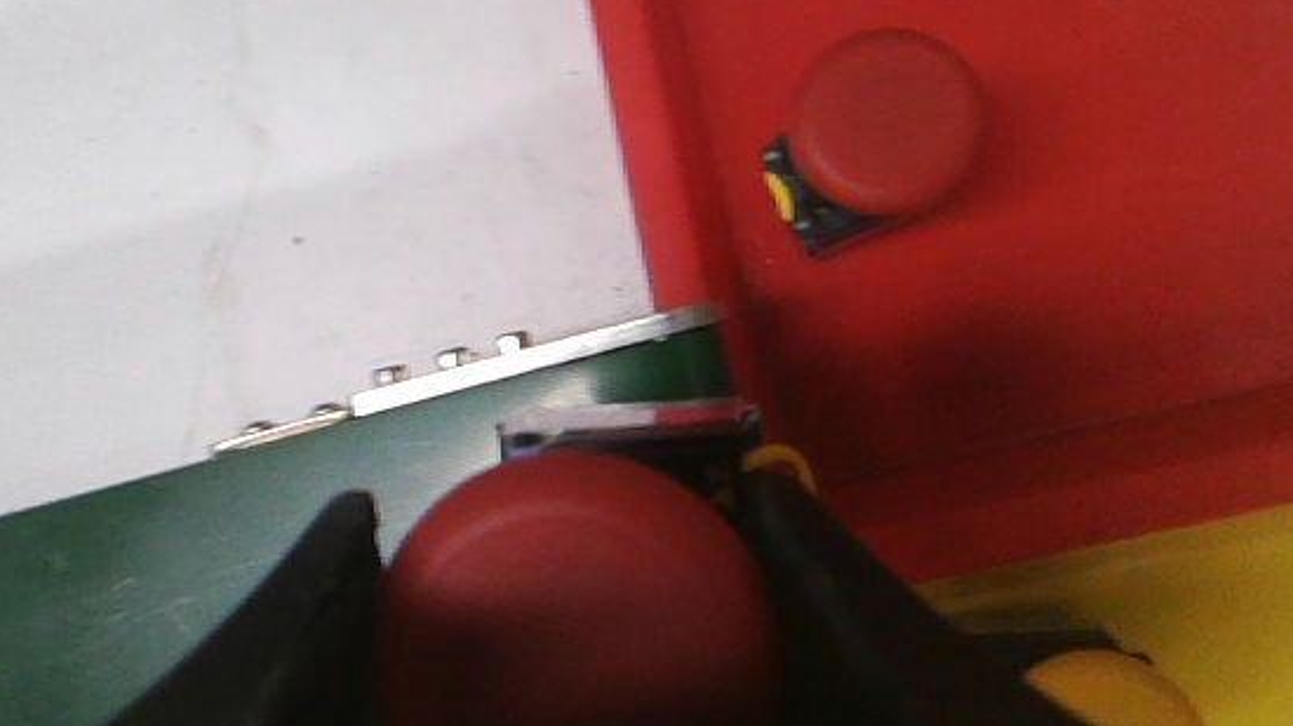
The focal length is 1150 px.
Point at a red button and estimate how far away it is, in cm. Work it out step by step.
Position in the image: (885, 128)
Opposite edges: (870, 214), (902, 32)
Size in pixels = sqrt((902 - 870)^2 + (214 - 32)^2) = 185 px
Real size: about 3.5 cm
Depth = focal length * real size / size in pixels = 1150 * 3.5 / 185 = 21.8 cm
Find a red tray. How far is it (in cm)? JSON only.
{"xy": [1059, 363], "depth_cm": 28.1}
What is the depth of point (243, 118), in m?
0.321
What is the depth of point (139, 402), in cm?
31.3
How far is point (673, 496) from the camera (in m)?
0.095
